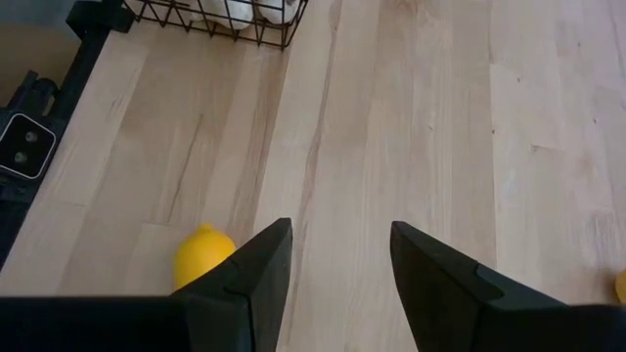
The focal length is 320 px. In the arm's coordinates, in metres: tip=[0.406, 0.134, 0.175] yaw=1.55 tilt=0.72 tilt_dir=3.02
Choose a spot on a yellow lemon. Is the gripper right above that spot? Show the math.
Yellow lemon: pixel (207, 247)
Spot straight below the gripper: (309, 269)
Error right in the picture: about -0.078 m
Error up in the picture: about 0.011 m
Picture right, in the arm's axes = (cos(yaw), sin(yaw)) = (cos(1.55), sin(1.55)) = (0.021, 1.000)
Picture up, in the arm's axes = (-sin(yaw), cos(yaw)) = (-1.000, 0.021)
Move = error right * picture right + error up * picture up = -0.078 * (0.021, 1.000) + 0.011 * (-1.000, 0.021) = (-0.013, -0.078) m
Goal = tip + move = (0.406, 0.134) + (-0.013, -0.078) = (0.393, 0.056) m
Distance to move = sqrt((-0.013)^2 + (-0.078)^2) = 0.079 m
Lined up (within 0.02 m)? 0.079 >= 0.02, so no
